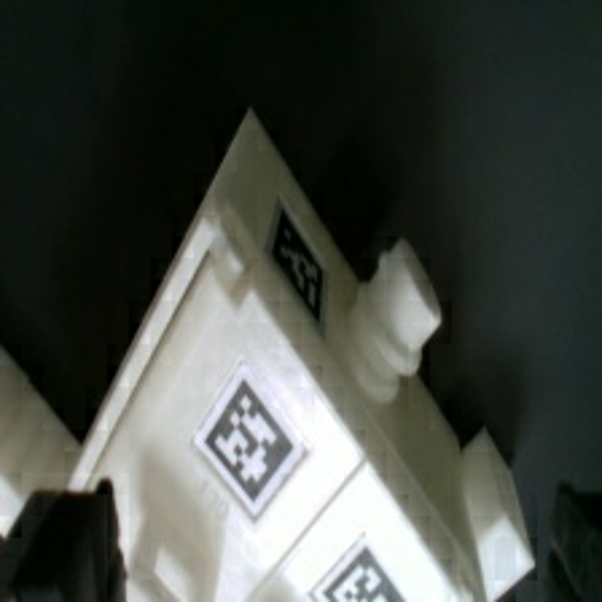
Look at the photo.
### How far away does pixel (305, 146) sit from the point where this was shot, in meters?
Looks like 0.16 meters.

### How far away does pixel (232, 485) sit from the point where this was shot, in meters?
Looks like 0.14 meters.

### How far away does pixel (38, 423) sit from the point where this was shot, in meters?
Looks like 0.20 meters.

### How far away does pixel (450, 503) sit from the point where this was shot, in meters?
Looks like 0.16 meters.

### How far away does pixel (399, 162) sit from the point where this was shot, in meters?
Looks like 0.16 meters.

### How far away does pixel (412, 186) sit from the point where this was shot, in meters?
Looks like 0.16 meters.

